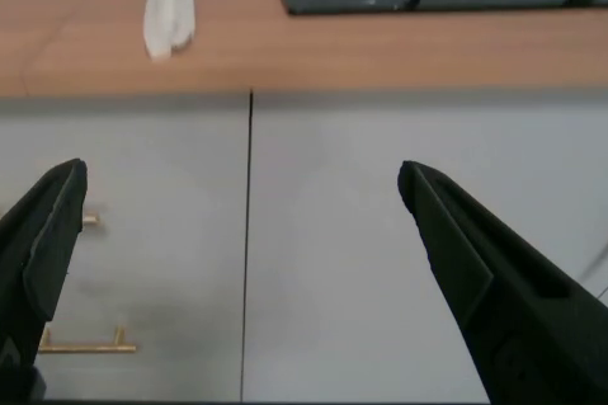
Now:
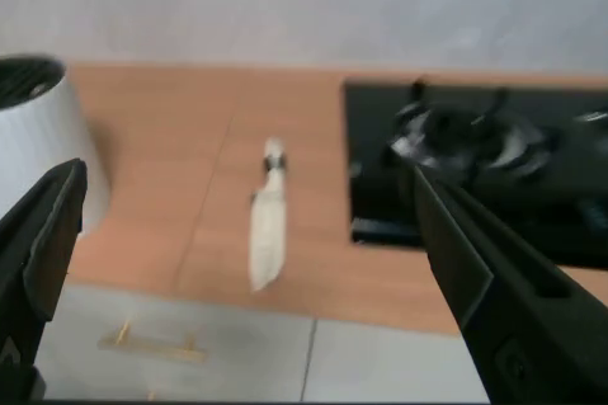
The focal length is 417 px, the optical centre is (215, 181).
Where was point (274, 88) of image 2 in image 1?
out of view
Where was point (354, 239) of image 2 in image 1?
[292, 13]
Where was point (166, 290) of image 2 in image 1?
[12, 73]
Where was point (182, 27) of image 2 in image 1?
out of view
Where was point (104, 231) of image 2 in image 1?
out of view
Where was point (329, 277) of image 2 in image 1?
[263, 41]
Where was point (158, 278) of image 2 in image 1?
out of view
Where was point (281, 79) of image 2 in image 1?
out of view
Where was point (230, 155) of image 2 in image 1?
out of view
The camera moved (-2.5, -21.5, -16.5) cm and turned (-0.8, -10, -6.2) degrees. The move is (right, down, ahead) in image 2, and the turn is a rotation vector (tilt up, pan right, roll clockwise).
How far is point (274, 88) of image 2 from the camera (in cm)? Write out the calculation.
Same point in image 1: out of view, so can't triangulate
Depth ≈ 82.4 cm
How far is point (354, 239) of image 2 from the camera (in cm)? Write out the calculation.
Same point in image 1: (292, 13)
Lens distortion: small
Without the rotation = (292, 13) rotated by (0.8, 10, 6.2) degrees = (391, 11)
Shift in y = 11 - 239 = -228 px
Pixels from centre = 11 - 181 = -170 px
Depth = (focal length × move down - pixels from centre × move ahead) / shift = (417 × (-21.5) - (-170) × (-16.5)) / (-228) = (-8965.5 - 2805) / (-228) = -11770.5 / (-228) = 51.6 cm
